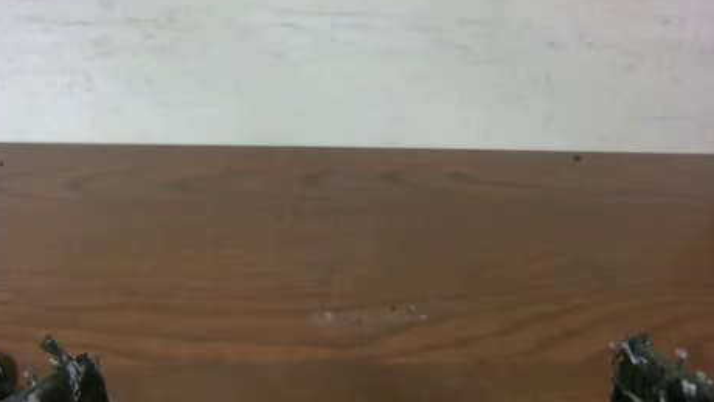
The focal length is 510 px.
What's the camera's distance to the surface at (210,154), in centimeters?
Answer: 58.8 centimeters.
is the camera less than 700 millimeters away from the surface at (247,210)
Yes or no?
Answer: yes
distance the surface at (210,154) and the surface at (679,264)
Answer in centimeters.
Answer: Just about 48.8 centimeters.
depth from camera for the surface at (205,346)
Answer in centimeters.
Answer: 32.7 centimeters from the camera.
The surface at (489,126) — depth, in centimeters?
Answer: That's 62.1 centimeters.
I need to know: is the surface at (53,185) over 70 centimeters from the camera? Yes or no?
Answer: no
